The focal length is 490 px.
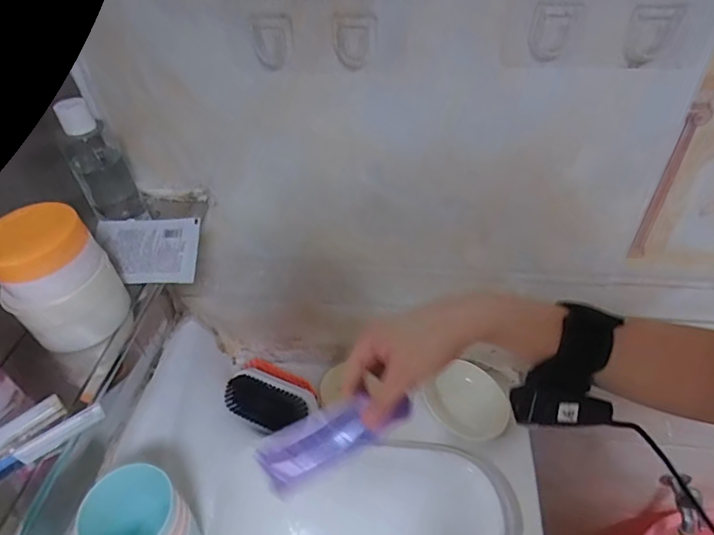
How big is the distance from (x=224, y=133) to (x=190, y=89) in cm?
5.1

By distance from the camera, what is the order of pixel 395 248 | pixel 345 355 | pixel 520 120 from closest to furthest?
pixel 520 120 → pixel 395 248 → pixel 345 355

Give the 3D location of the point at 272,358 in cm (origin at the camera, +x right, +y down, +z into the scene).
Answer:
(-12.8, 13.9, 74.5)

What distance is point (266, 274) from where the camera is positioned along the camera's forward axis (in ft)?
2.031

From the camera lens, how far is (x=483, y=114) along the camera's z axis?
437 millimetres

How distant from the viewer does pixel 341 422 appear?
15.59 inches

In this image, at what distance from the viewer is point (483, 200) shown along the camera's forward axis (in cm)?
50.9

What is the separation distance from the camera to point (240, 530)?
590 mm

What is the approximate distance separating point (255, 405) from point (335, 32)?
45.0 centimetres

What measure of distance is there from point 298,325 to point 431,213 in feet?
0.871

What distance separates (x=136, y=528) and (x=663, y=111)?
24.46 inches

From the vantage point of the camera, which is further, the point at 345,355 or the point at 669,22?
the point at 345,355

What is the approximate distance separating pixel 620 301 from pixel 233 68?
1.663 ft

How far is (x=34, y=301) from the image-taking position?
34.8 cm

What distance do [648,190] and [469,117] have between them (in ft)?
0.667

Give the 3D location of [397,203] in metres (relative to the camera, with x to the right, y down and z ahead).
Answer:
(0.043, -0.069, 0.526)

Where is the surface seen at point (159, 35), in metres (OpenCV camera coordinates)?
(-0.172, -0.202, 0.427)

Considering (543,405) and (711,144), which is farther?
(711,144)

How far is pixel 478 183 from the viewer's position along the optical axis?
1.620ft

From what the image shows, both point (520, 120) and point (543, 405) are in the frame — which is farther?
point (520, 120)

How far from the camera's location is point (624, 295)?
1.921 feet

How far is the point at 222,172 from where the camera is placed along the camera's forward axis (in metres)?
0.522

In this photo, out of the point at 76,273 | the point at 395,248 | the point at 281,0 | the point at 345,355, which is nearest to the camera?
the point at 76,273
